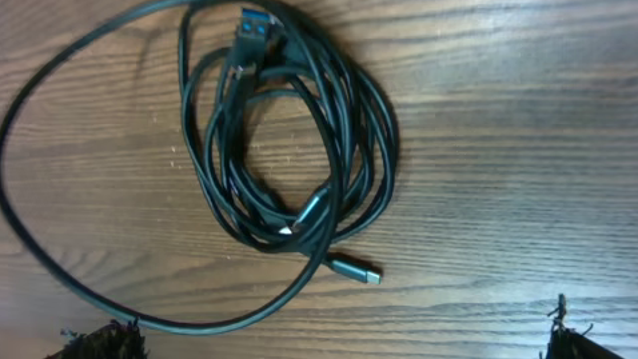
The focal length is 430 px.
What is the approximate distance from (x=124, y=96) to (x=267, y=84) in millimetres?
117

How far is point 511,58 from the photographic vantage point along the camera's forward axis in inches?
6.90

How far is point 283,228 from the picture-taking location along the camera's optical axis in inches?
9.82

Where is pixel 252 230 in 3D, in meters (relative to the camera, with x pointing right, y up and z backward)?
(-0.037, -0.029, -0.252)

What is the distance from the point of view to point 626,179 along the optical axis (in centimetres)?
16.7

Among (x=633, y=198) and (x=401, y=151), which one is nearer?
(x=633, y=198)

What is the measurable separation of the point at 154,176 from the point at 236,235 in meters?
0.08

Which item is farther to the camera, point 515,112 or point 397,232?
point 397,232

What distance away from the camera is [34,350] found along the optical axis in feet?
1.67

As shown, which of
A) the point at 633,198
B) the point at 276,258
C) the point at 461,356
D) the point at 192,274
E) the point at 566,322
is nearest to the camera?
the point at 633,198

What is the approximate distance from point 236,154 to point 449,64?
12.8cm

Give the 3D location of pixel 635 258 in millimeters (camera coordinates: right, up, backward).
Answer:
(135, -34, -174)

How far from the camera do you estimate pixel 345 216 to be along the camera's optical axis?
226 millimetres

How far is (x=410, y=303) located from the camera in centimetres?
23.8

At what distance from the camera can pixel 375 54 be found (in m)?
0.20

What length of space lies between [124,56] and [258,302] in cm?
18.2

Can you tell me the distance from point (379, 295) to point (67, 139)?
0.874 ft

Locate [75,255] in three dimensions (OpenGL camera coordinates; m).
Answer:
(-0.215, -0.068, -0.395)

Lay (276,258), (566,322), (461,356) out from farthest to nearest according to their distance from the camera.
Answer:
(276,258), (461,356), (566,322)

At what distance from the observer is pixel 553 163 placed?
0.18 metres

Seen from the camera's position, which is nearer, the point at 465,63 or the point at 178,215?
the point at 465,63

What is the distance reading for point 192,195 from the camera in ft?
0.97

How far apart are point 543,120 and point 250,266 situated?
0.20 metres
